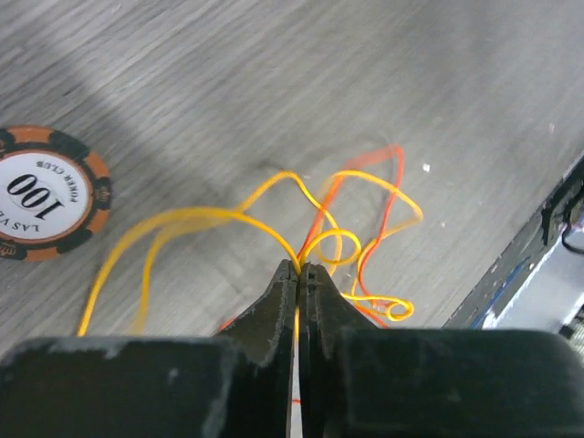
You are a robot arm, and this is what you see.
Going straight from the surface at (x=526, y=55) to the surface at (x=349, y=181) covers 170 mm.
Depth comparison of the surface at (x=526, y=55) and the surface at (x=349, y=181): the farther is the surface at (x=526, y=55).
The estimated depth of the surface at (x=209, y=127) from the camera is 141 mm.
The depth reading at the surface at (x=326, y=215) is 198 mm.
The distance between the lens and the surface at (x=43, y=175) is 114 mm.
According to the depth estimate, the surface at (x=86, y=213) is 126 mm from the camera.
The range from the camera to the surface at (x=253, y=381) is 42 mm.
